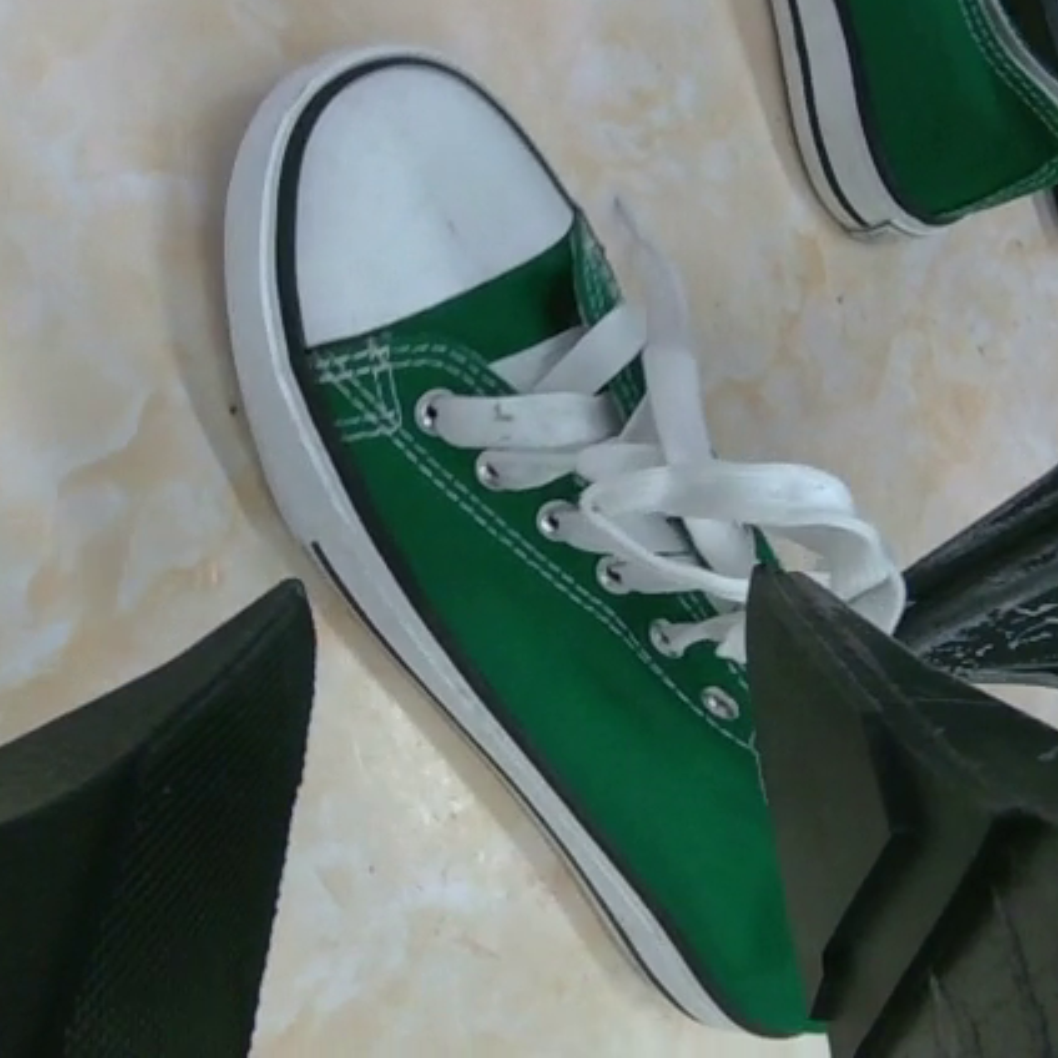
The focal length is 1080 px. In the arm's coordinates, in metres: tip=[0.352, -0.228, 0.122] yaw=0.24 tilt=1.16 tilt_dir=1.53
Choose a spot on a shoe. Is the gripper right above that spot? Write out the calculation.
Shoe: at (515, 507)
Going straight down, the gripper lands at: (287, 629)
Error right in the image ≈ 0.035 m
Error up in the image ≈ 0.025 m
Image right, in the arm's axes = (cos(yaw), sin(yaw)) = (cos(0.24), sin(0.24)) = (0.971, 0.238)
Image up, in the arm's axes = (-sin(yaw), cos(yaw)) = (-0.238, 0.971)
Move = error right · image right + error up · image up = 0.035 · (0.971, 0.238) + 0.025 · (-0.238, 0.971) = (0.028, 0.033) m
New position = tip + move = (0.352, -0.228) + (0.028, 0.033) = (0.380, -0.195) m
Distance to move = √(0.028² + 0.033²) = 0.043 m
Lined up (within 0.02 m)? 0.043 ≥ 0.02, so no
